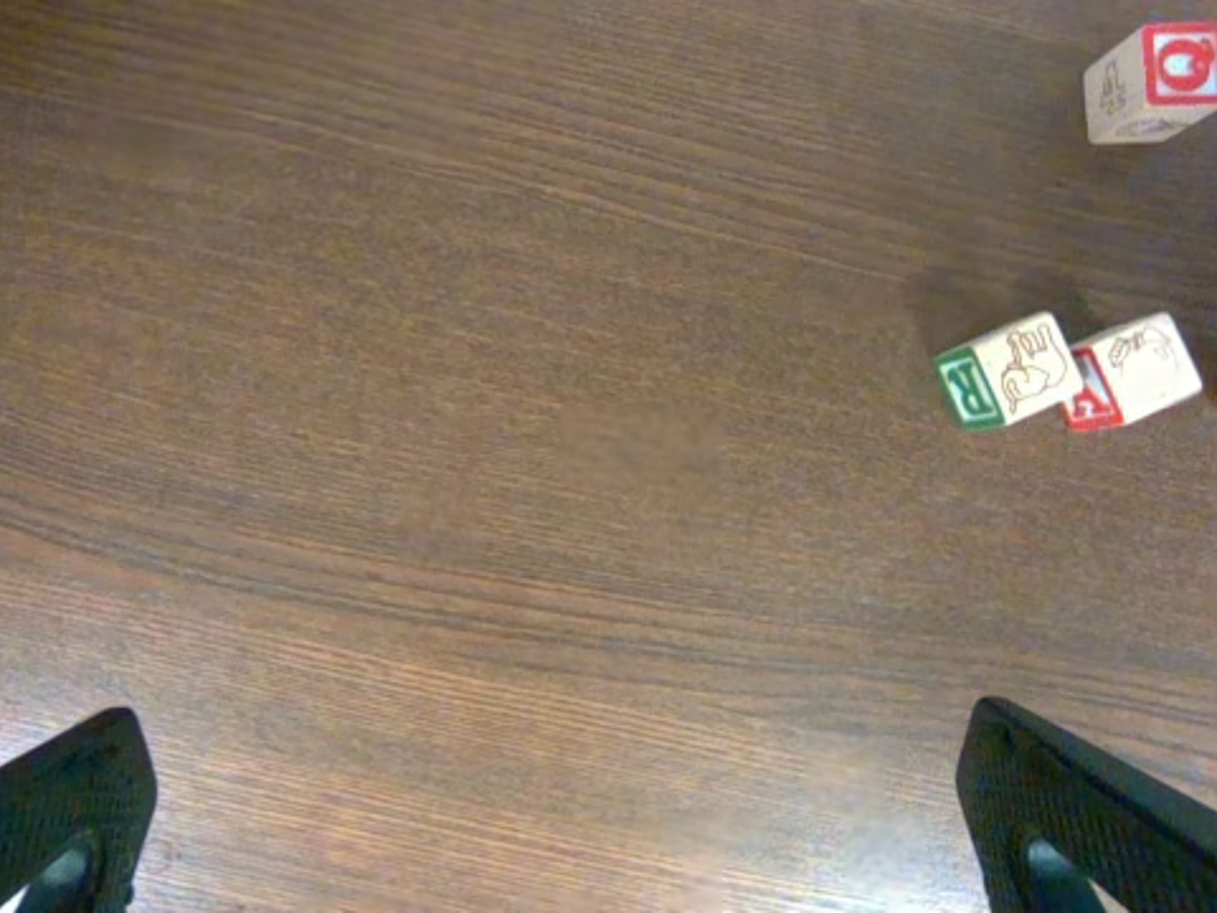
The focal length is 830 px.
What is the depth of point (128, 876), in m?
0.09
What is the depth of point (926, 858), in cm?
29.8
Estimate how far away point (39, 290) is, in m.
0.30
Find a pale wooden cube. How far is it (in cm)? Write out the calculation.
Position in the image: (1132, 358)
Endpoints: (1105, 333), (1141, 417)
Span in the image = sqrt((1141 - 1105)**2 + (417 - 333)**2) = 91 px
Actual span ~ 3.1 cm
Depth = focal length * actual span / span in the image = 830 * 3.1 / 91 = 28.3 cm
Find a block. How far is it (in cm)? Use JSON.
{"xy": [1159, 79], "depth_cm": 28.5}
